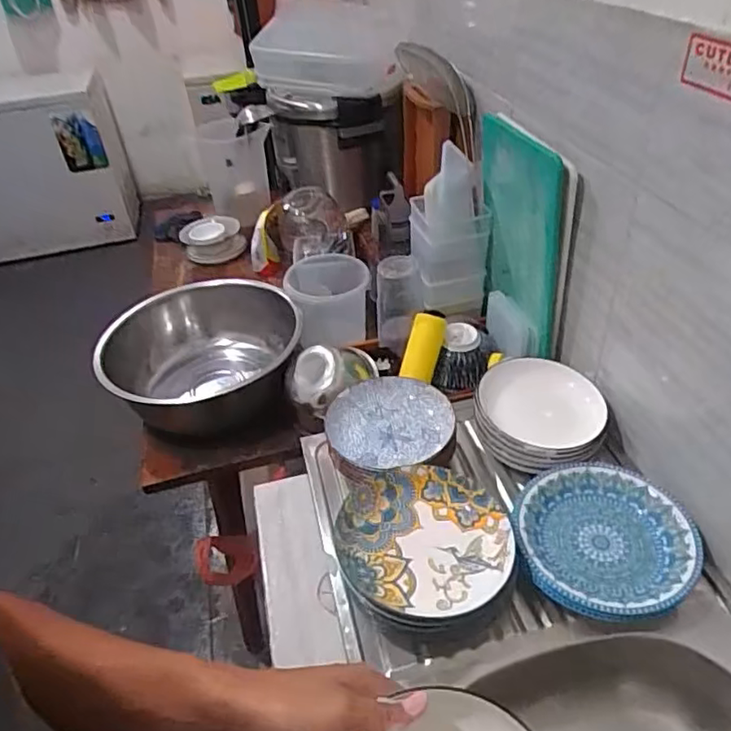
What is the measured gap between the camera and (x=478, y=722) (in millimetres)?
450

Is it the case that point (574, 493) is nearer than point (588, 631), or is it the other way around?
point (588, 631)

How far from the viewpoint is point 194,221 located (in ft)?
5.29

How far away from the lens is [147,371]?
3.804 feet

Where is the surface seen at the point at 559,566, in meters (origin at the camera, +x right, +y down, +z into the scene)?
(0.255, 0.264, 0.784)

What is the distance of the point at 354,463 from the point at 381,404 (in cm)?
14.0

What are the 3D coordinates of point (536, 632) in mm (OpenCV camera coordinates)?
(213, 333, 745)

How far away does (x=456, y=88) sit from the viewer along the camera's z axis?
118.2 centimetres

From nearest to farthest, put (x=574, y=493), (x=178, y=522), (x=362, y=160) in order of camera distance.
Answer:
(x=574, y=493), (x=362, y=160), (x=178, y=522)

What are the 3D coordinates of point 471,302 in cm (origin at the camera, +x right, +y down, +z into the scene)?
(21.9, -13.0, 122.9)

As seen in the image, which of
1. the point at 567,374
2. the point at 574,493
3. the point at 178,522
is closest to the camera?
the point at 574,493

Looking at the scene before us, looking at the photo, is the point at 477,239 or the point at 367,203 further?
the point at 367,203

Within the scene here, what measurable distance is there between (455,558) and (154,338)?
725mm

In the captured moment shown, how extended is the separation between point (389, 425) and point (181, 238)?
0.96 m

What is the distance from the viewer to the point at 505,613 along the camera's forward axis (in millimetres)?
758

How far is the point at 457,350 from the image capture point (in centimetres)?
110.2

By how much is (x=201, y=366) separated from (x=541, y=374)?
2.287 feet

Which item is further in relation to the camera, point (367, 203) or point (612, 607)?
point (367, 203)

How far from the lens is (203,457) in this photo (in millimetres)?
1068

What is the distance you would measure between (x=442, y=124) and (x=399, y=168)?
9.96 inches

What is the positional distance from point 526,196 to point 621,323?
0.27 meters

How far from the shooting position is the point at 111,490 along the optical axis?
1951 millimetres

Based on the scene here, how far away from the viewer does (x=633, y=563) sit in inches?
30.55
